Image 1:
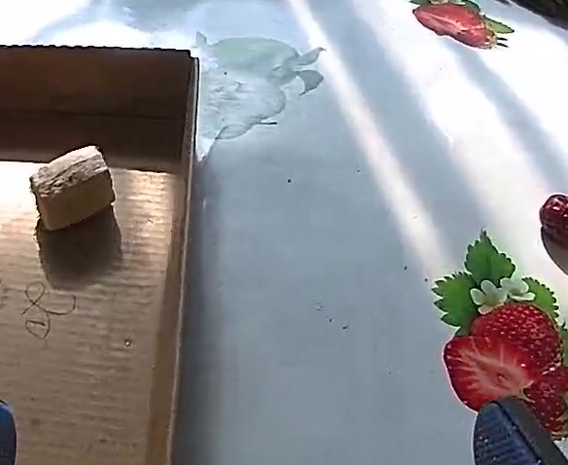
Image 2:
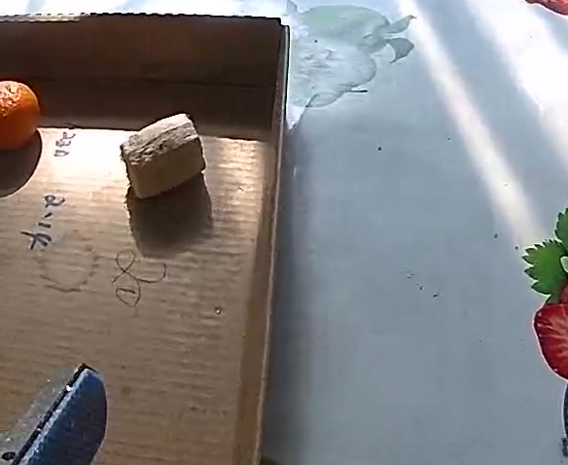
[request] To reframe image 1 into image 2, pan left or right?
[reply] left
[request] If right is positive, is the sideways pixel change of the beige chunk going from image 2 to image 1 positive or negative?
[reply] negative
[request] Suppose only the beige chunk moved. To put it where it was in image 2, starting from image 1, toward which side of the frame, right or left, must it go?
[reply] right
